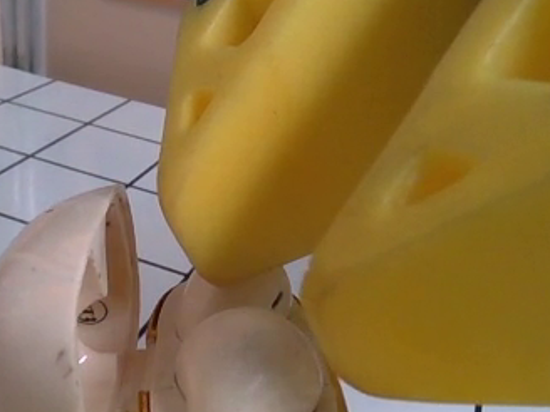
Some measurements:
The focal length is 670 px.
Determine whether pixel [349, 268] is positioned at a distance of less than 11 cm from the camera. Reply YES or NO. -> YES
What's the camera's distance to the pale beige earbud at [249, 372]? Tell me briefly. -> Approximately 6.6 cm.
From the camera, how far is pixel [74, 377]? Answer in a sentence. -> Its depth is about 5.6 cm.
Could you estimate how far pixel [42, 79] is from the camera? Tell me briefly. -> About 76.6 cm from the camera.
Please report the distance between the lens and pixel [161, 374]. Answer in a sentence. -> That's 7.3 cm.
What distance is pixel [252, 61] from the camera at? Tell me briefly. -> Somewhere near 7.6 cm.
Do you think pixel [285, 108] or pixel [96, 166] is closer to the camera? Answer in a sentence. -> It looks like pixel [285, 108] is nearer.
